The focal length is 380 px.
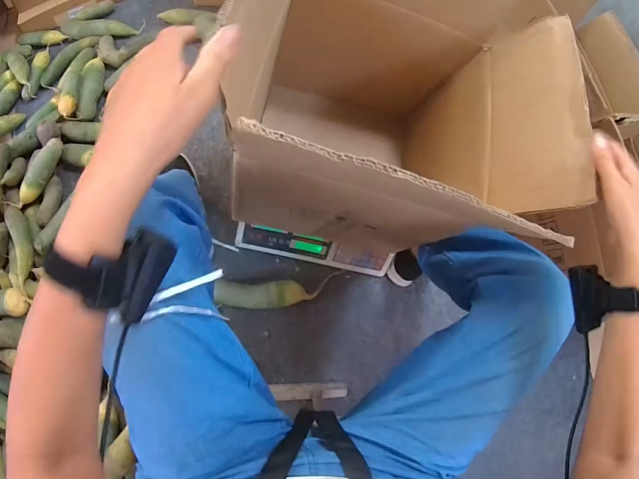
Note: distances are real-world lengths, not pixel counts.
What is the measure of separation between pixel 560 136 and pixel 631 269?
0.176m

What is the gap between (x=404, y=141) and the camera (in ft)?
2.408

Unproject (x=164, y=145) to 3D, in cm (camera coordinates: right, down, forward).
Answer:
(-9.0, -5.7, 20.2)

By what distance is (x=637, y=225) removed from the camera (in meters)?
0.256

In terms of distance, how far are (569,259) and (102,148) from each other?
2.892ft

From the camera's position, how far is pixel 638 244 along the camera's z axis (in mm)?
254

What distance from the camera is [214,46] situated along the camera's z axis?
21.1 cm

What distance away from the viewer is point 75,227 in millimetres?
182

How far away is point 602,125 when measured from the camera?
0.500m

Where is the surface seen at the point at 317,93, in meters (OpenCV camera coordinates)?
(-0.003, -0.286, 0.690)

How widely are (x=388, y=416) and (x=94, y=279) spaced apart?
369 millimetres

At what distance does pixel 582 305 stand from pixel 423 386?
0.708 feet

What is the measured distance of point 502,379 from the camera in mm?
388

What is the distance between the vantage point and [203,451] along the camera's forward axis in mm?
327

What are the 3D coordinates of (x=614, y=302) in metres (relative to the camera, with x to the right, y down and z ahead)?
(0.290, 0.050, 0.279)

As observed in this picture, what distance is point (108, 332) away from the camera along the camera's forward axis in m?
0.267
